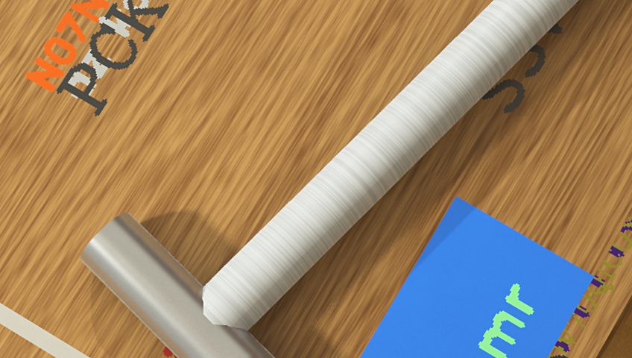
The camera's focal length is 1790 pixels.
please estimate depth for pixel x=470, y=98 71.9 centimetres
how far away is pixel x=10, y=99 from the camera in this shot 74.1 centimetres
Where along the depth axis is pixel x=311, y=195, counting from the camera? 70.7 centimetres
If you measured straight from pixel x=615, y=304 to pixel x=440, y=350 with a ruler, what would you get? 7.3 centimetres
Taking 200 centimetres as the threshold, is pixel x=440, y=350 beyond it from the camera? no
